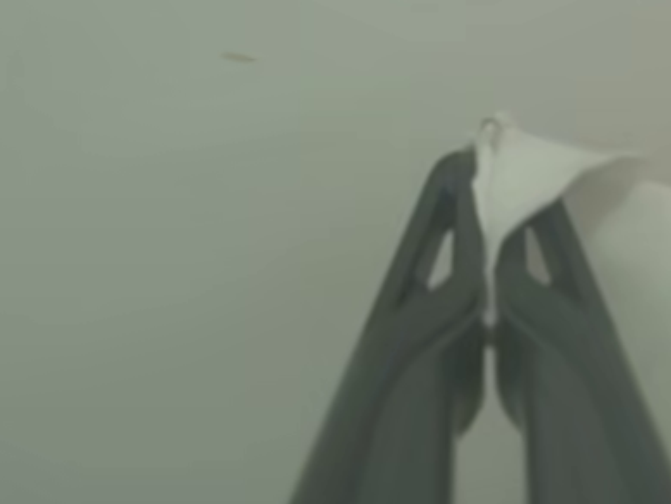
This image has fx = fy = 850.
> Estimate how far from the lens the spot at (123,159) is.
295 mm
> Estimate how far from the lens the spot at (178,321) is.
331 mm
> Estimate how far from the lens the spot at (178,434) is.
365 mm
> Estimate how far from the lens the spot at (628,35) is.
234 mm
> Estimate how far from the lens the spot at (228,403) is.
350 mm
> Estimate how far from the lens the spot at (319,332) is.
321 mm
